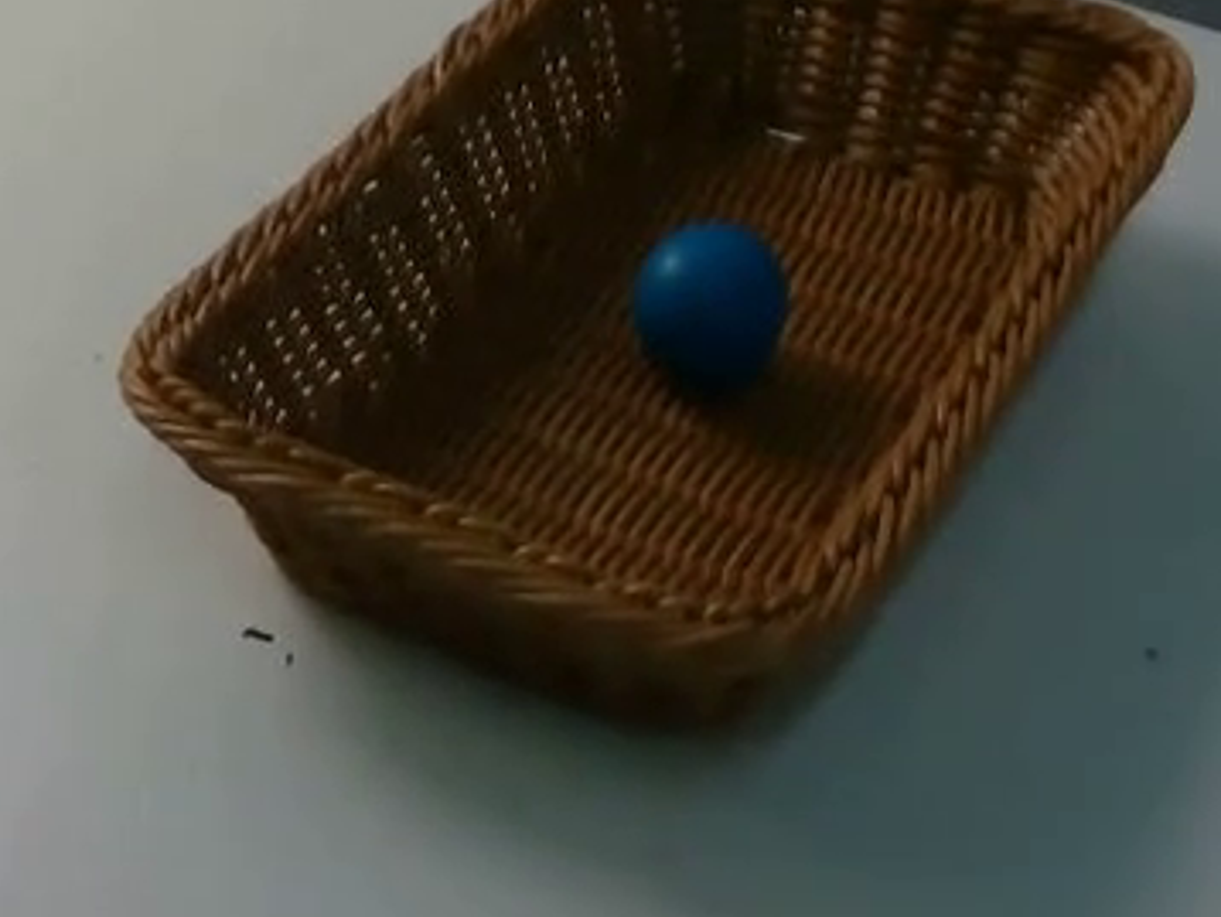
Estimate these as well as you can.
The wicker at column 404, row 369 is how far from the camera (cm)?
From where the picture was taken, the wicker at column 404, row 369 is about 58.7cm away.
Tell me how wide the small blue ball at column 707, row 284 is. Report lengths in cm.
The small blue ball at column 707, row 284 has a width of 4.1cm.
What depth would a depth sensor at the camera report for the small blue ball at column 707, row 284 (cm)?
The small blue ball at column 707, row 284 appears at a camera distance of 56.0cm.
